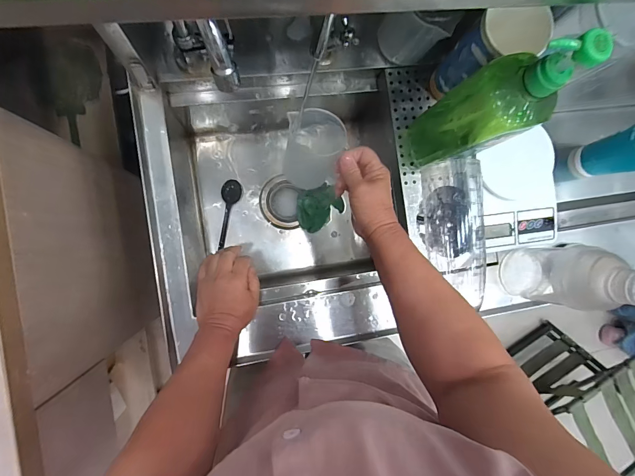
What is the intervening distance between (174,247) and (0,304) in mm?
193

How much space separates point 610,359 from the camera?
1310mm

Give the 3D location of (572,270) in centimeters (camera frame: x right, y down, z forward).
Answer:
(33.1, 4.2, 44.7)

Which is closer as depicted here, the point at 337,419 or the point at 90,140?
the point at 337,419

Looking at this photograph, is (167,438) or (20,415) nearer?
(167,438)

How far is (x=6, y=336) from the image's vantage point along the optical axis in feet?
1.198

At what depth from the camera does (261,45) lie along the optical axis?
538 mm

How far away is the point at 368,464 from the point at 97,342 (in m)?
0.495

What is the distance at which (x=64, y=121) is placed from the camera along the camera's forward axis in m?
0.779

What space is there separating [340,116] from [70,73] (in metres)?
0.625

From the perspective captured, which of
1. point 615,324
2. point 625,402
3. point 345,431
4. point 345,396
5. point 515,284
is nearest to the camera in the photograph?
point 345,431

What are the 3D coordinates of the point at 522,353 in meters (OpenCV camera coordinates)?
(0.785, 0.442, 1.317)

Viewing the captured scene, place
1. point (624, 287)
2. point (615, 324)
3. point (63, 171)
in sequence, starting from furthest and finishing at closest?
point (615, 324) > point (63, 171) > point (624, 287)

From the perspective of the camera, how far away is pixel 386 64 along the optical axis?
0.566 metres

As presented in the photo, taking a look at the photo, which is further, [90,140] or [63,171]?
[90,140]

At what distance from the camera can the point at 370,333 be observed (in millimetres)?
538

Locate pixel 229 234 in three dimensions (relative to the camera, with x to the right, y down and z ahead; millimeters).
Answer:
(-177, -7, 695)

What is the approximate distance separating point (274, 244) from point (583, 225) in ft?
2.024

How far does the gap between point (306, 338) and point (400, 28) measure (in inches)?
18.98

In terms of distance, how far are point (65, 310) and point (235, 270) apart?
0.233 meters

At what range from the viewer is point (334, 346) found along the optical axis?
51.7cm

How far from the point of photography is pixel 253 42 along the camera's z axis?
1.746 ft

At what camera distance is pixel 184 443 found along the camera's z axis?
0.323 meters
